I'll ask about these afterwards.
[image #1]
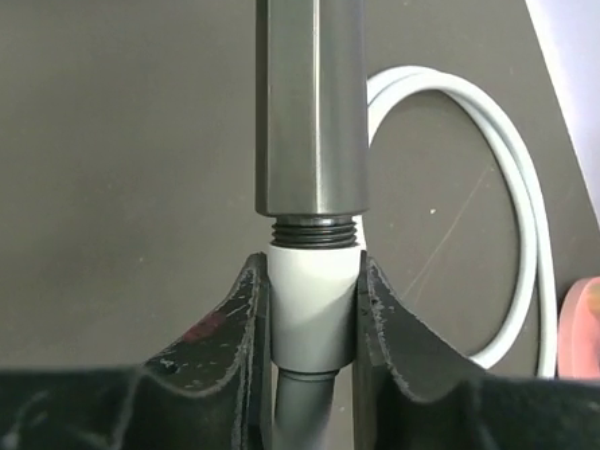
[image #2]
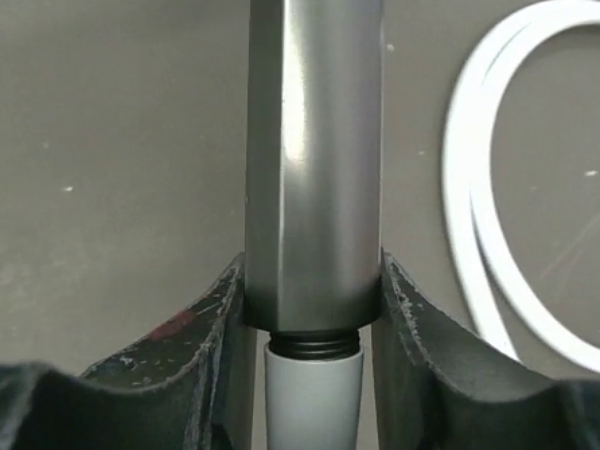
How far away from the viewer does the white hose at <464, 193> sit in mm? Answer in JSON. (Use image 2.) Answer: {"value_mm": 284}
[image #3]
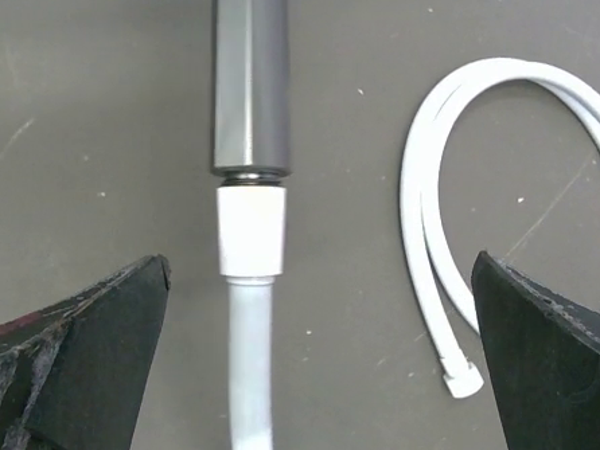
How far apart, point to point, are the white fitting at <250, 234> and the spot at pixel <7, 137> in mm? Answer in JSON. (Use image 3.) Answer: {"value_mm": 180}
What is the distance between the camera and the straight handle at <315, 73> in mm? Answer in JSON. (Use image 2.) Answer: {"value_mm": 118}
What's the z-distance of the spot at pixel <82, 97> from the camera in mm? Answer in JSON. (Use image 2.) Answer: {"value_mm": 239}
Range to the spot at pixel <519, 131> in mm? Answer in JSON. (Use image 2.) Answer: {"value_mm": 317}
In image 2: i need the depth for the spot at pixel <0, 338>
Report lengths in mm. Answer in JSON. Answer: {"value_mm": 220}
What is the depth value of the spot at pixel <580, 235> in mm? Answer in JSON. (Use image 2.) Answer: {"value_mm": 323}
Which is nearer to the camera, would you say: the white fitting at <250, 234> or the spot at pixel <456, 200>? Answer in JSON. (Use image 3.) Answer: {"value": "white fitting at <250, 234>"}
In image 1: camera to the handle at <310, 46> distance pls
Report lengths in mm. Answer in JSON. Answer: {"value_mm": 115}
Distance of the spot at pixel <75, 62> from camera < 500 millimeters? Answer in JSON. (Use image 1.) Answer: {"value": true}
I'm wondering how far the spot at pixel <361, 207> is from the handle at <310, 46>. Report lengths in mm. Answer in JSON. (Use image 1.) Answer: {"value_mm": 39}
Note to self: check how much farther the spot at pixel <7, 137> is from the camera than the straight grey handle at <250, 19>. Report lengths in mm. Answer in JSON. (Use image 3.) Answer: {"value_mm": 111}
